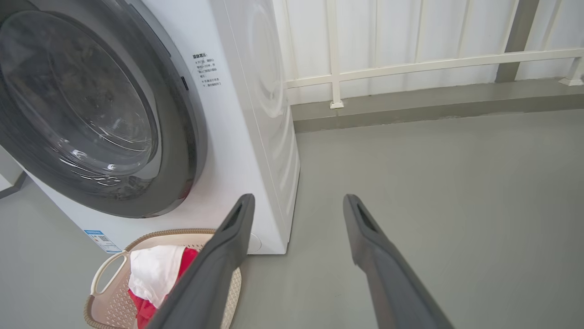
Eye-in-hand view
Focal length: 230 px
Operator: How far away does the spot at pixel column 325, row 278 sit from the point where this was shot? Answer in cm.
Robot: about 51.9 centimetres
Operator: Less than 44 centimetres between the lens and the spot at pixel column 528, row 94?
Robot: no
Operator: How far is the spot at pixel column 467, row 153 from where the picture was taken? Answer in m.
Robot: about 0.789 metres
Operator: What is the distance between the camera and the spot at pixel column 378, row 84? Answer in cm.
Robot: about 119.6 centimetres
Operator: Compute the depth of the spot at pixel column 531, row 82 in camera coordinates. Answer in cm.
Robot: about 101.0 centimetres
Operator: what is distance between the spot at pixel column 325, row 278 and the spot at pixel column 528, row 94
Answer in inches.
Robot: about 46.7 inches
